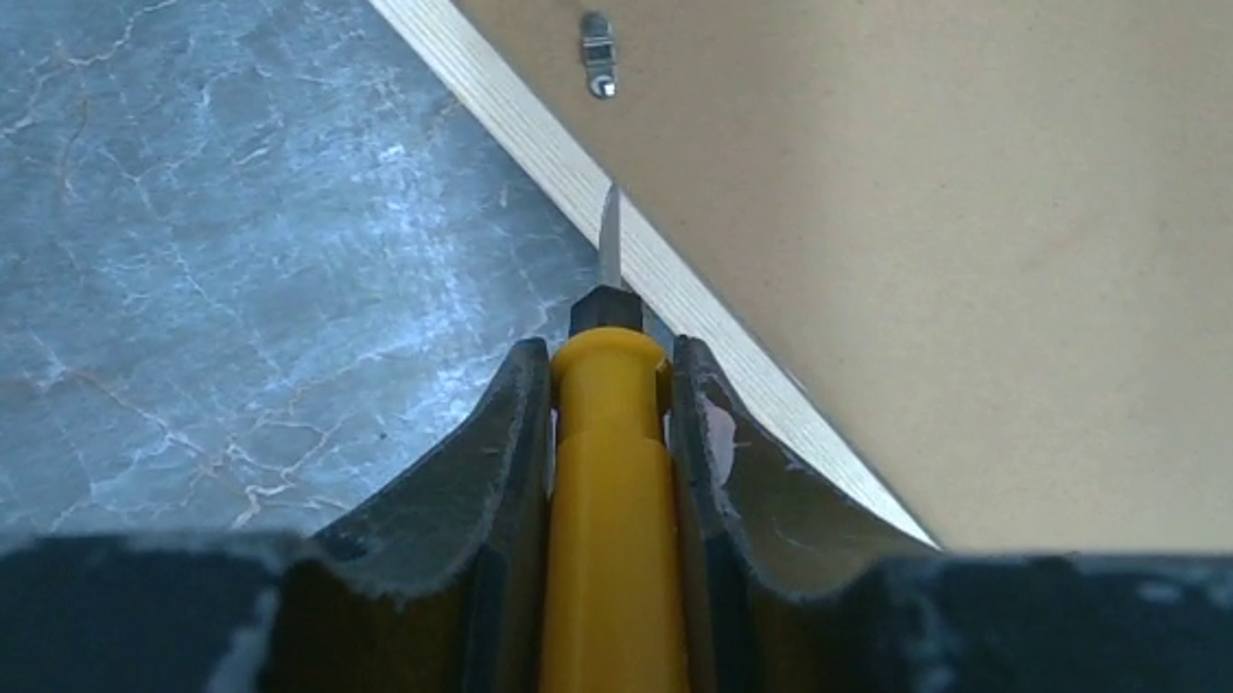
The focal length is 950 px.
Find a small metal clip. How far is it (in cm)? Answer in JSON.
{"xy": [595, 31], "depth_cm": 25.0}
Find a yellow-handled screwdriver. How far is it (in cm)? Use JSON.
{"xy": [621, 377], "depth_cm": 12.3}
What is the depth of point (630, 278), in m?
0.269
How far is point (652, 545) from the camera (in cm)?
7.4
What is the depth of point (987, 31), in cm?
26.3
